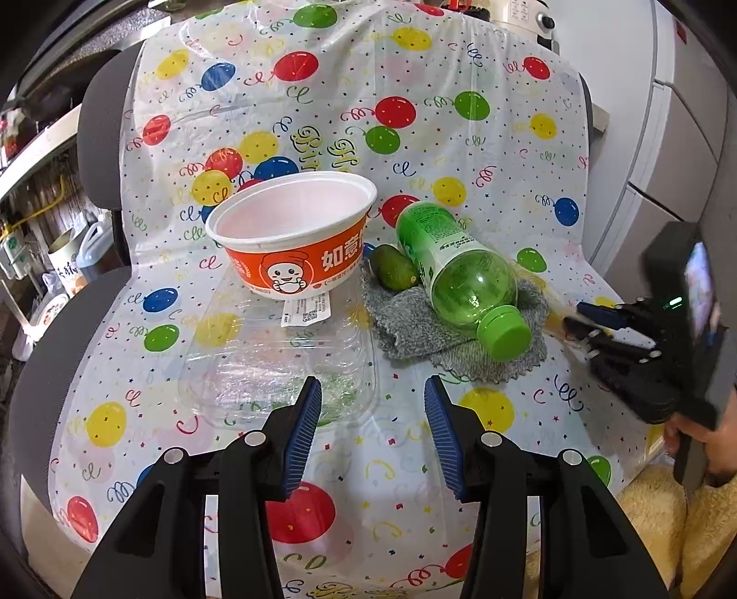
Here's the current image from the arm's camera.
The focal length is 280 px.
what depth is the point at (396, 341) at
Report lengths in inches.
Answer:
7.2
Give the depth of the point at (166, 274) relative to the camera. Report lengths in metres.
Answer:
0.287
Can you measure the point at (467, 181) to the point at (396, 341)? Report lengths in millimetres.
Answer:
251
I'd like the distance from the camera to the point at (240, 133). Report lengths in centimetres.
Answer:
24.5
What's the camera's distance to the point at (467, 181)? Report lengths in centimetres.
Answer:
31.7
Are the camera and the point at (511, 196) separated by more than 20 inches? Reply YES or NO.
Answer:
NO.
